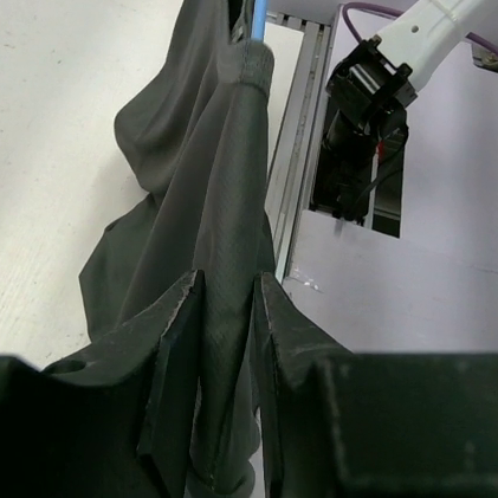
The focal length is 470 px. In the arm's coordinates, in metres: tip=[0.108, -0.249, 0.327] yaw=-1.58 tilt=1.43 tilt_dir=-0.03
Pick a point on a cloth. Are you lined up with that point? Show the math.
Cloth: pixel (220, 178)
Going straight down, the gripper lands at: (228, 281)
Offset right in the picture ≈ -0.006 m
Offset up in the picture ≈ 0.027 m
Picture right, in the arm's axes = (cos(yaw), sin(yaw)) = (cos(-1.58), sin(-1.58)) = (-0.009, -1.000)
Picture up, in the arm's axes = (-sin(yaw), cos(yaw)) = (1.000, -0.009)
Move = offset right · picture right + offset up · picture up = -0.006 · (-0.009, -1.000) + 0.027 · (1.000, -0.009) = (0.027, 0.006) m
Target = tip + move = (0.108, -0.249) + (0.027, 0.006) = (0.135, -0.243) m
Length of the move = √(0.027² + 0.006²) = 0.028 m
Lined up (within 0.02 m)? 0.028 ≥ 0.02, so no
